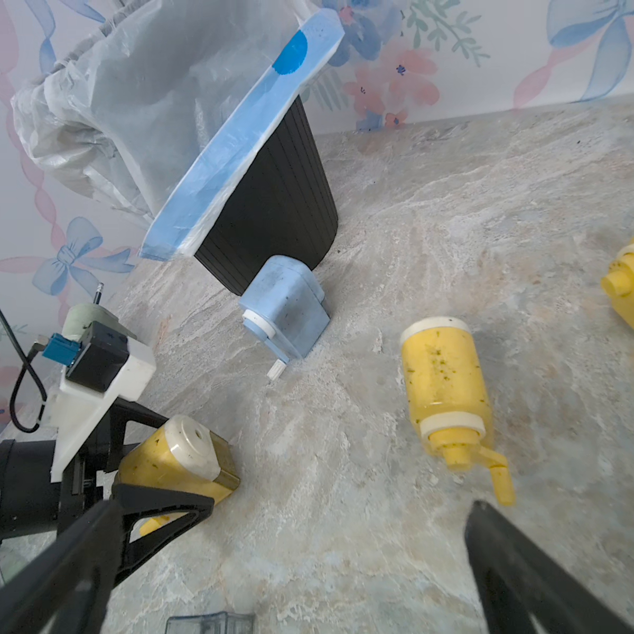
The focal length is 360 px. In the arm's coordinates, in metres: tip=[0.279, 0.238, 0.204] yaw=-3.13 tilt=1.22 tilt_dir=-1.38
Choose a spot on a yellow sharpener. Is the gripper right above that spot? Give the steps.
Yellow sharpener: pixel (182, 458)
Going straight down, the gripper lands at: (427, 596)
Offset right in the picture ≈ -0.155 m
Offset up in the picture ≈ 0.078 m
Picture right, in the arm's axes = (cos(yaw), sin(yaw)) = (cos(-3.13), sin(-3.13)) = (-1.000, -0.012)
Picture up, in the arm's axes = (-sin(yaw), cos(yaw)) = (0.012, -1.000)
Move = offset right * picture right + offset up * picture up = -0.155 * (-1.000, -0.012) + 0.078 * (0.012, -1.000) = (0.156, -0.076) m
Goal = tip + move = (0.279, 0.238) + (0.156, -0.076) = (0.435, 0.162) m
Distance to move = sqrt(0.156^2 + (-0.076)^2) = 0.174 m
Lined up (within 0.02 m)? 0.174 >= 0.02, so no
